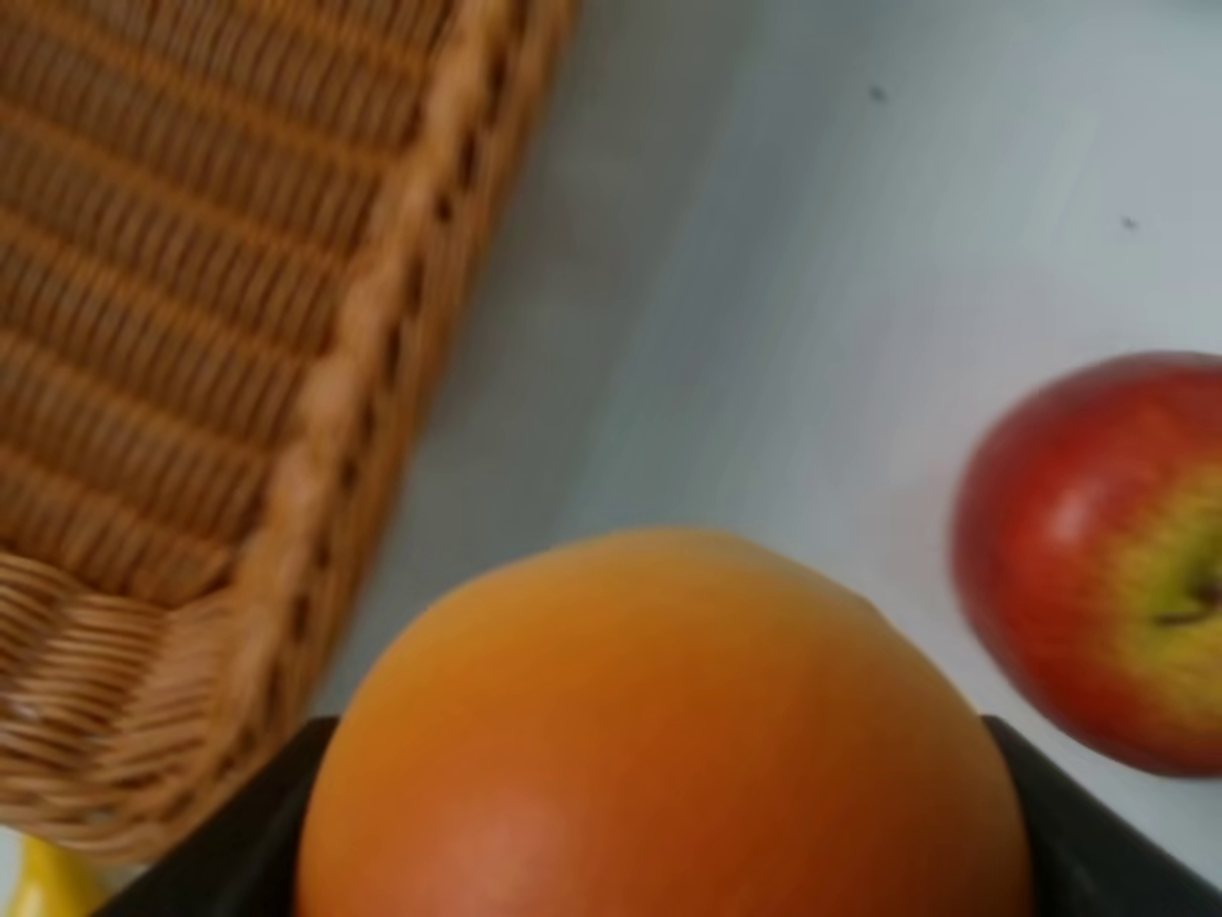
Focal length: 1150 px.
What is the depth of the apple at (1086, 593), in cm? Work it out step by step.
Physical size ~ 6.9 cm
Opposite edges: (1086, 369), (1086, 746)
Size in the image = 746 - 369 = 377 px
Distance = focal length * physical size / size in the image = 1150 * 6.9 / 377 = 21.0 cm
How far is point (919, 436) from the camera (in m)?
0.27
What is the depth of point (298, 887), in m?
0.08
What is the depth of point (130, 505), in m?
0.27
